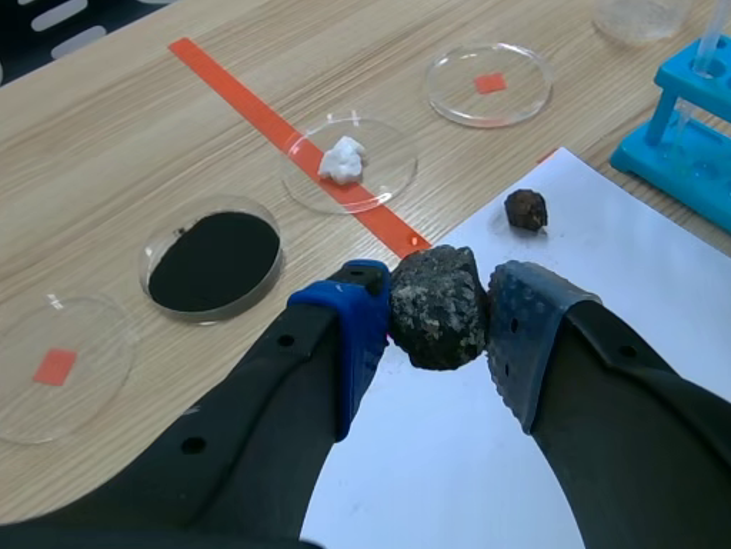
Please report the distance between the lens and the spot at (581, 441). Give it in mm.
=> ~102 millimeters
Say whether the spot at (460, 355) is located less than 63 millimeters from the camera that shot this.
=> no
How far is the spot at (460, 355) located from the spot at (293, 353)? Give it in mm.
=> ~49 millimeters
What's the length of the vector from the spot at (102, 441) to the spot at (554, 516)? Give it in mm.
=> ~221 millimeters
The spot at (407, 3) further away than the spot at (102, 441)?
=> yes
